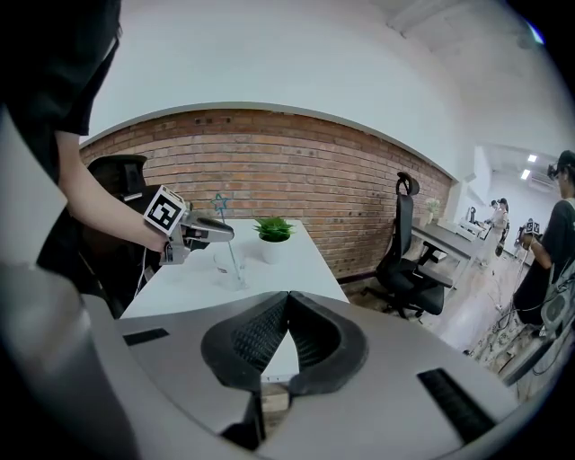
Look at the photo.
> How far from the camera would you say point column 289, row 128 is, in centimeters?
75.4
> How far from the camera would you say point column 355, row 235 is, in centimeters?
118.5
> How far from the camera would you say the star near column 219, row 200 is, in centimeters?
83.2
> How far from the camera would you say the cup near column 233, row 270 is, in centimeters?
31.4
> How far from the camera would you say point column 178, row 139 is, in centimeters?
63.0
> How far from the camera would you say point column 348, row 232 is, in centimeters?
114.9
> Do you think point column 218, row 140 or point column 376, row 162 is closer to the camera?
point column 218, row 140
